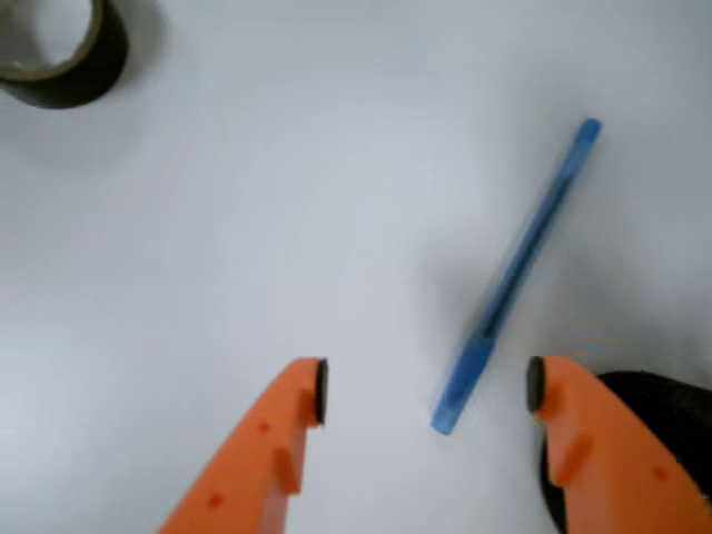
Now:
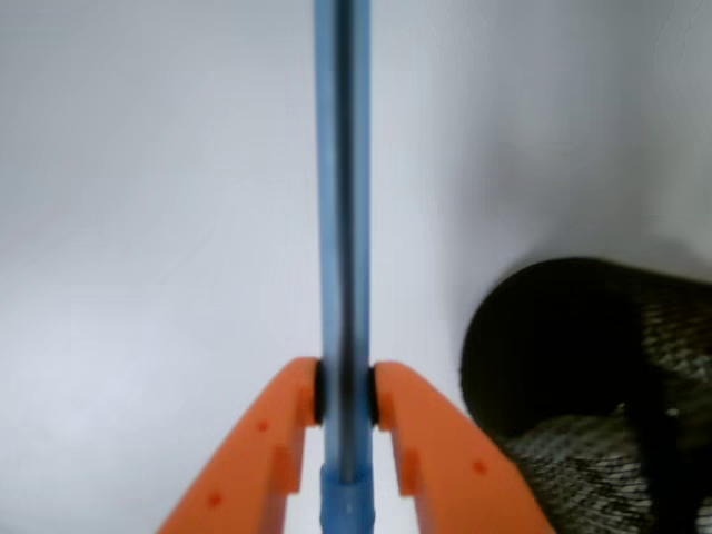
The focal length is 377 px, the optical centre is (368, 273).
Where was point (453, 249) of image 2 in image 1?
[541, 338]
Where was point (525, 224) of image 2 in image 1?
[605, 326]
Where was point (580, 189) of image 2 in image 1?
[652, 304]
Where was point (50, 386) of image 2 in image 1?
[111, 415]
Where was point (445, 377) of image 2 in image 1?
[515, 468]
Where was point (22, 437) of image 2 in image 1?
[56, 471]
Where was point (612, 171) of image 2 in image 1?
[678, 293]
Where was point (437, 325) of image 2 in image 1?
[516, 411]
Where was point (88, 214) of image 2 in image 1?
[216, 242]
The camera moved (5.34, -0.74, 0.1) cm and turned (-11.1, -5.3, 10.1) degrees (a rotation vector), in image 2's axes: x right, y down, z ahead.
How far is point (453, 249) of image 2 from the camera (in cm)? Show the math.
In image 1: (541, 338)
Lens distortion: small
Without the rotation = (541, 338) rotated by (11.1, 5.3, -10.1) degrees = (586, 230)
Shift in x = 586 − 453 = 133 px
Pixels from centre = 586 − 368 = 218 px
Depth = (focal length × move right − pixels from centre × move ahead) / shift = (377 × 5.34 − 218 × 0.1) / 133 = (2013.18 − 21.8) / 133 = 1991.38 / 133 = 15.0 cm
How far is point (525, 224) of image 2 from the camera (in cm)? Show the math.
In image 1: (605, 326)
Lens distortion: small
Without the rotation = (605, 326) rotated by (11.1, 5.3, -10.1) degrees = (657, 206)
Shift in x = 657 − 525 = 132 px
Pixels from centre = 657 − 368 = 289 px
Depth = (focal length × move right − pixels from centre × move ahead) / shift = (377 × 5.34 − 289 × 0.1) / 132 = (2013.18 − 28.9) / 132 = 1984.28 / 132 = 15.0 cm
